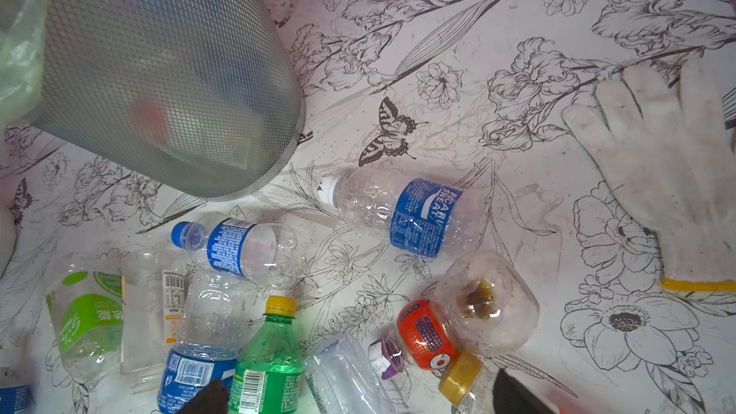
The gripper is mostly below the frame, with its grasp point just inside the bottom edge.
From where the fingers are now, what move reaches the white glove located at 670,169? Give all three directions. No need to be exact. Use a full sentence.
To touch the white glove located at 670,169, the robot must shift its gripper 286 mm to the right, 28 mm up and 195 mm forward.
